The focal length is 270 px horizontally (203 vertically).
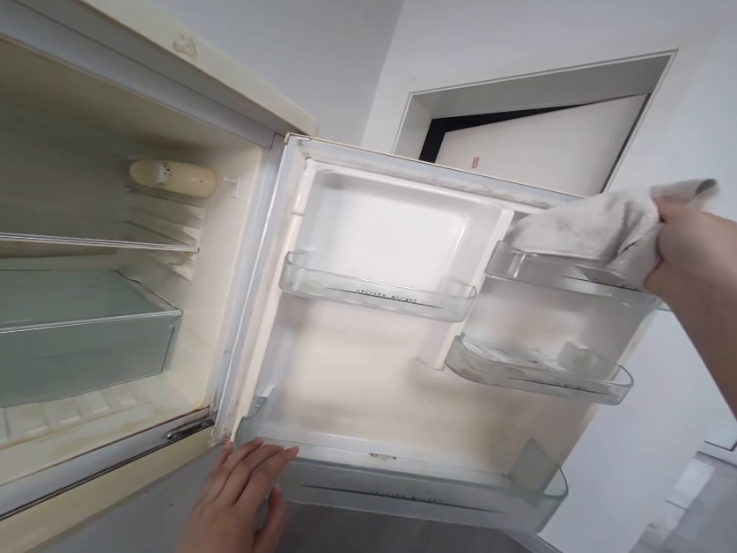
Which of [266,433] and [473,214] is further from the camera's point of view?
[266,433]

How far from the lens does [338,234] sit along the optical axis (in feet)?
1.099

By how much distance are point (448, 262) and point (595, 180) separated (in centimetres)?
102.7

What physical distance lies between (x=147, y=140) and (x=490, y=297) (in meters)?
0.631

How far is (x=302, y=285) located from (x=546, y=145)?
131.9 centimetres

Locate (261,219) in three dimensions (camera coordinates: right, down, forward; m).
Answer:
(-0.145, -0.104, 0.369)

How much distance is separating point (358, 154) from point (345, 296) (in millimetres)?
212

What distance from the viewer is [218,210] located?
1.321 feet

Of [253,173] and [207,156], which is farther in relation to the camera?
[207,156]

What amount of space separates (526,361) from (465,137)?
1.503 meters

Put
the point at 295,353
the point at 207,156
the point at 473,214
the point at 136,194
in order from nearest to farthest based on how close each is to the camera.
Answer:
the point at 473,214
the point at 295,353
the point at 207,156
the point at 136,194

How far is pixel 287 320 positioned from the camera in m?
0.371

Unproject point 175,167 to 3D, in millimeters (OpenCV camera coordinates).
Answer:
(-279, -209, 388)

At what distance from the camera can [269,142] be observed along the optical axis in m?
0.341

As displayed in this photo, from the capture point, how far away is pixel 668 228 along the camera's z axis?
0.216 meters

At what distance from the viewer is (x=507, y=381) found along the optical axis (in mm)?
287

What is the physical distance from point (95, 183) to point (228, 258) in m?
0.476

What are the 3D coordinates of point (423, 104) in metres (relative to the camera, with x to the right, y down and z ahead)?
(0.246, -1.019, 1.197)

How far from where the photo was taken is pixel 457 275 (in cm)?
35.4

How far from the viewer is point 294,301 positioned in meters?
0.362

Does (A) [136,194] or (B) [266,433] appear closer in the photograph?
(B) [266,433]

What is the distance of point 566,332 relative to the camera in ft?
1.241

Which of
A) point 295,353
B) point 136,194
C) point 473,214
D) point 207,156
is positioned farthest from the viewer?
point 136,194
